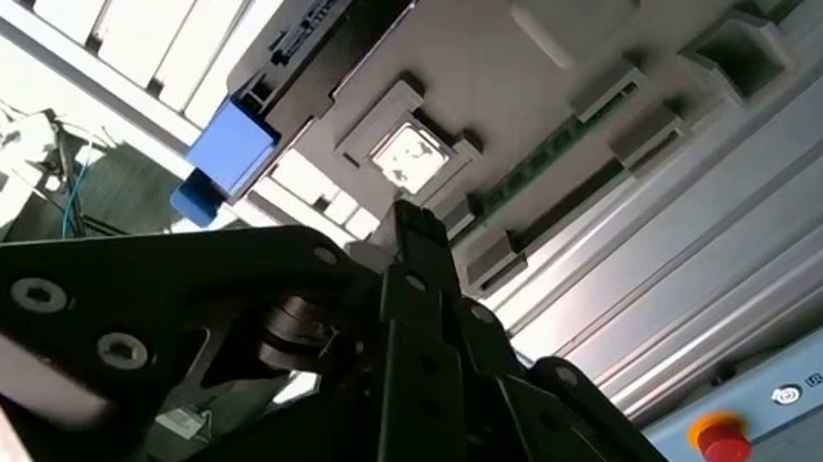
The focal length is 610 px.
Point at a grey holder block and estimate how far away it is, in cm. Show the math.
Pixel: (736, 56)
Endpoints: (714, 24), (768, 87)
Size in the image = √((768 - 714)² + (87 - 24)²) = 83 px
Actual size ≈ 4.2 cm
Depth = focal length · actual size / size in the image = 610 · 4.2 / 83 = 30.9 cm
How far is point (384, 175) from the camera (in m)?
0.35
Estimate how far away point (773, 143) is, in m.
0.34
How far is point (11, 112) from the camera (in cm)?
124.7
